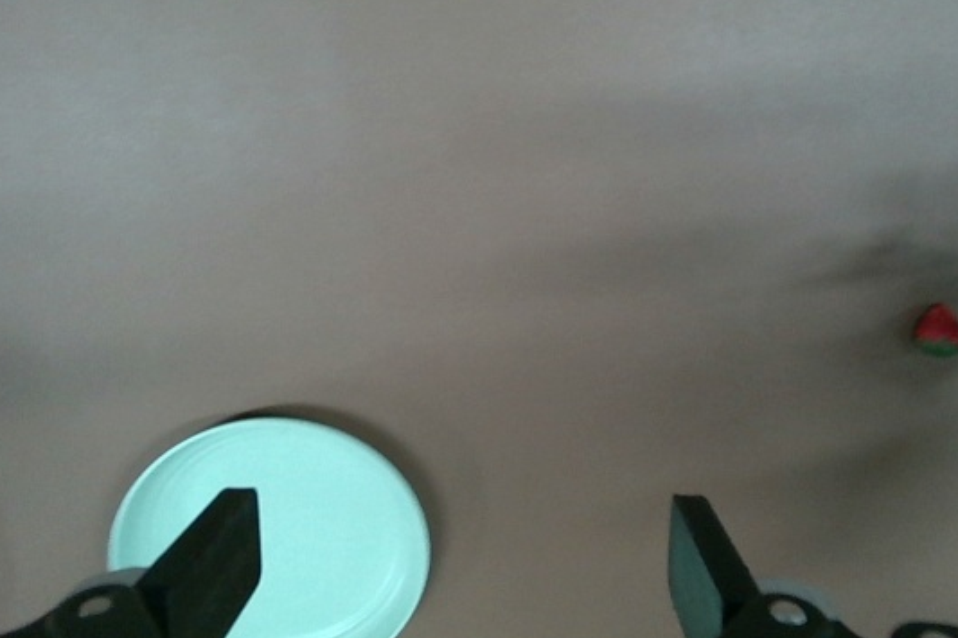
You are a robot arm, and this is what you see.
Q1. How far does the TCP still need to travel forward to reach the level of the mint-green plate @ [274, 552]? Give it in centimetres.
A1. Estimated 29.1 centimetres.

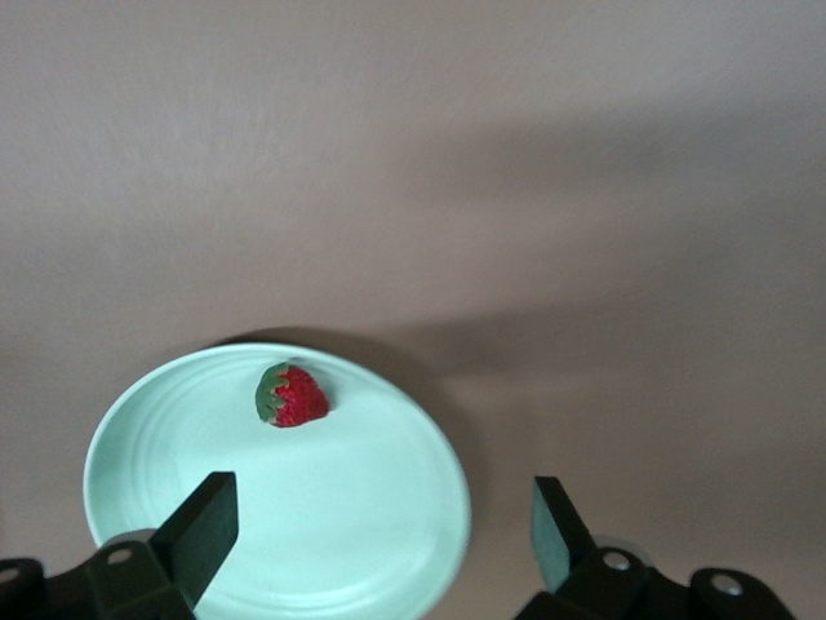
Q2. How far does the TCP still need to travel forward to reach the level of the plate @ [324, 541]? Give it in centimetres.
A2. Estimated 11.9 centimetres.

